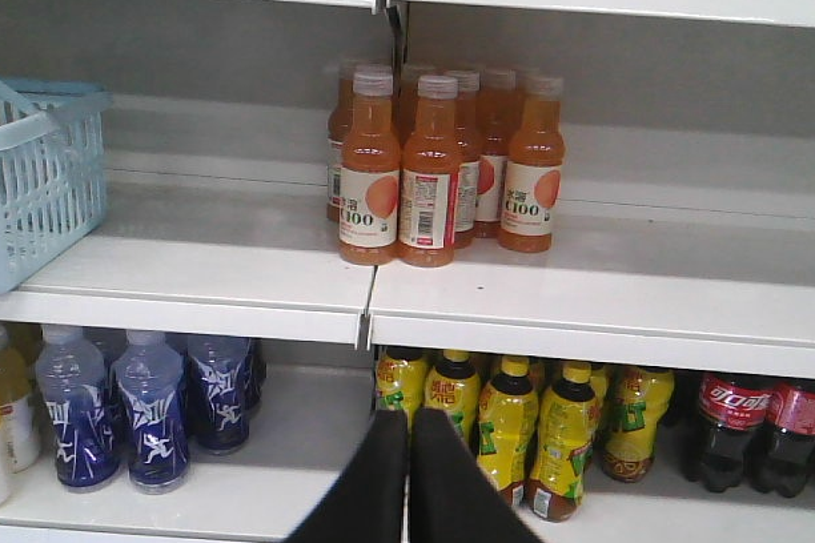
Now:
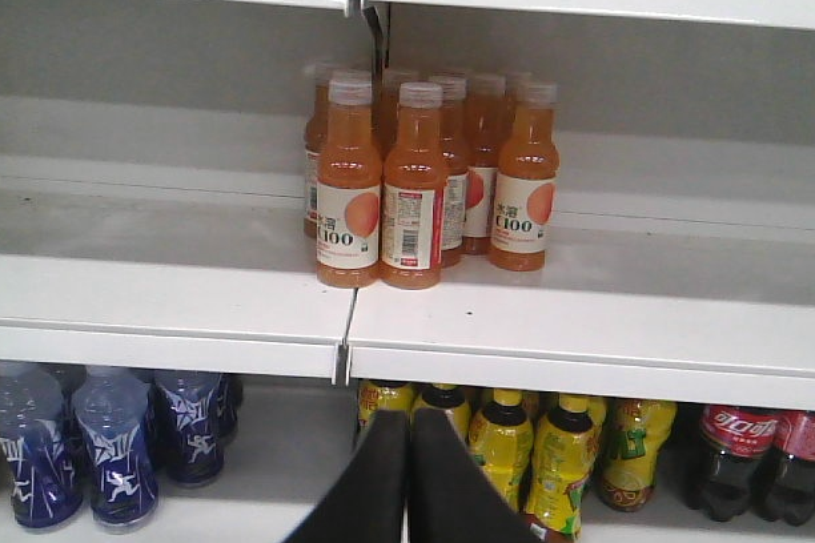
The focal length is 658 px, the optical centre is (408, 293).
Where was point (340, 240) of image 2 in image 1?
[361, 220]
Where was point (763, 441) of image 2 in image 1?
[756, 414]
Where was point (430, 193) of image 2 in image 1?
[445, 178]
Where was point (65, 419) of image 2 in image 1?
[105, 388]
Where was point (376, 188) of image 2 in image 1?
[395, 172]
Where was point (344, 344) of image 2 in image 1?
[365, 313]
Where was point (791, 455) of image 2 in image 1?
[784, 429]
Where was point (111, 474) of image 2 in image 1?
[148, 437]
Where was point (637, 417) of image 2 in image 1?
[637, 391]
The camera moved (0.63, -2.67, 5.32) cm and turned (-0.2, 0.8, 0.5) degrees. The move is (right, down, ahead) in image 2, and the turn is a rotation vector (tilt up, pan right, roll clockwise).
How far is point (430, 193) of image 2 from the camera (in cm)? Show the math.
Same point in image 1: (445, 178)
Lens distortion: small
Corrected for the turn = (445, 178) rotated by (0.2, -0.8, -0.5) degrees = (435, 175)
Parallax in y = 175 - 193 = -18 px
Pixels from centre = 175 - 293 = -118 px
Depth = (focal length × move down - pixels from centre × move ahead) / parallax = (658 × (-2.67) - (-118) × 5.32) / (-18) = (-1756.86 - (-627.76)) / (-18) = -1129.1 / (-18) = 62.7 cm
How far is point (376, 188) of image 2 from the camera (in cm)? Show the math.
Same point in image 1: (395, 172)
Lens distortion: small
Corrected for the turn = (395, 172) rotated by (0.2, -0.8, -0.5) degrees = (385, 170)
Parallax in y = 170 - 188 = -18 px
Pixels from centre = 170 - 293 = -123 px
Depth = (focal length × move down - pixels from centre × move ahead) / parallax = (658 × (-2.67) - (-123) × 5.32) / (-18) = (-1756.86 - (-654.36)) / (-18) = -1102.5 / (-18) = 61.2 cm
